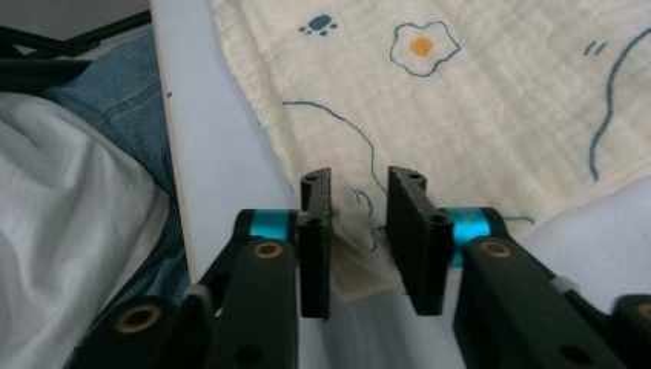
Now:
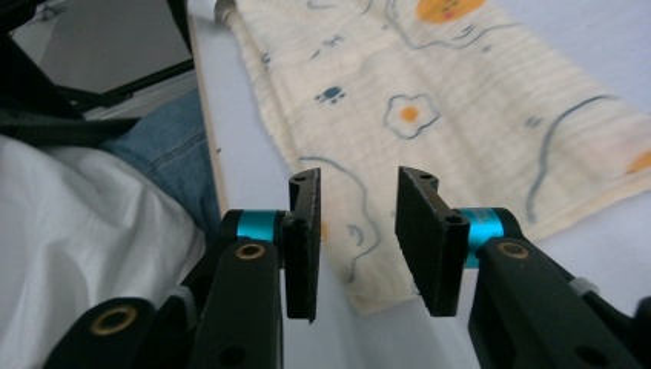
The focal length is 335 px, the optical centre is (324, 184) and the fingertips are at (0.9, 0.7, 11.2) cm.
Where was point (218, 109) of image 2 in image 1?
[172, 44]
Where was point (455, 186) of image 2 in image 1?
[487, 135]
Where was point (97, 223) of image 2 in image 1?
[26, 183]
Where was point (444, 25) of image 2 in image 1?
out of view
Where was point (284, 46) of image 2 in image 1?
out of view
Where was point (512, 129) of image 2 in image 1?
[562, 60]
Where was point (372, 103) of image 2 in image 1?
[373, 35]
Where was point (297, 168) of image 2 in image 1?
[278, 115]
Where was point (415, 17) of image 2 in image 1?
out of view
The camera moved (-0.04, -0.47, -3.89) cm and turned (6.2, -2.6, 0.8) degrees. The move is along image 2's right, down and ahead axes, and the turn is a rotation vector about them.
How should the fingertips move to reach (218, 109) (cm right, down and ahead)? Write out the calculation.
In image 1: (172, 44)
Lens distortion: small
Corrected for the turn = (172, 44) rotated by (-6.2, 2.6, -0.8) degrees = (194, 89)
Parallax in x = 194 - 218 = -24 px
Pixels from centre = 194 - 324 = -130 px
Depth = (focal length * move right - pixels from centre * move ahead) / parallax = (335 * (-0.04) - (-130) * (-3.89)) / (-24) = (-13.4 - 505.7) / (-24) = -519.1 / (-24) = 21.6 cm
Right of the camera = (x - centre x) * depth / focal length = (218 - 324) * 21.6 / 335 = -6.8 cm
Down from the camera = (y - centre y) * depth / focal length = (109 - 184) * 21.6 / 335 = -4.8 cm
Offset = (right, down, depth) - fingertips = (-6.8, -4.8, 21.6) - (0.9, 0.7, 11.2) = (-7.7, -5.5, 10.4) cm
Between the fingers? no
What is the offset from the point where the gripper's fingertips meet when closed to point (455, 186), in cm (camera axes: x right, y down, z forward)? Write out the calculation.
In image 1: (487, 135)
Lens distortion: small
Corrected for the turn = (487, 135) rotated by (-6.2, 2.6, -0.8) degrees = (504, 168)
Parallax in x = 504 - 455 = 49 px
Pixels from centre = 504 - 324 = 180 px
Depth = (focal length * move right - pixels from centre * move ahead) / parallax = (335 * (-0.04) - 180 * (-3.89)) / 49 = (-13.4 - (-700.2)) / 49 = 686.8 / 49 = 14.0 cm
Right of the camera = (x - centre x) * depth / focal length = (455 - 324) * 14.0 / 335 = 5.5 cm
Down from the camera = (y - centre y) * depth / focal length = (186 - 184) * 14.0 / 335 = 0.1 cm
Offset = (right, down, depth) - fingertips = (5.5, 0.1, 14.0) - (0.9, 0.7, 11.2) = (4.6, -0.6, 2.8) cm
Between the fingers? no
